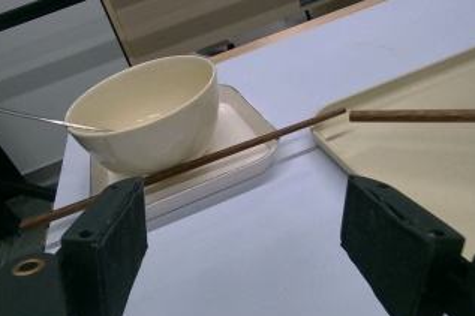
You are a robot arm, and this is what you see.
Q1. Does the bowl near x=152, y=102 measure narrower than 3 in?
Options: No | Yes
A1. No

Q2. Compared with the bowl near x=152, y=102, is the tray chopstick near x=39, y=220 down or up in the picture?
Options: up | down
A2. down

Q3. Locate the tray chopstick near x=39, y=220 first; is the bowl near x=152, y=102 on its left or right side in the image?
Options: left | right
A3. right

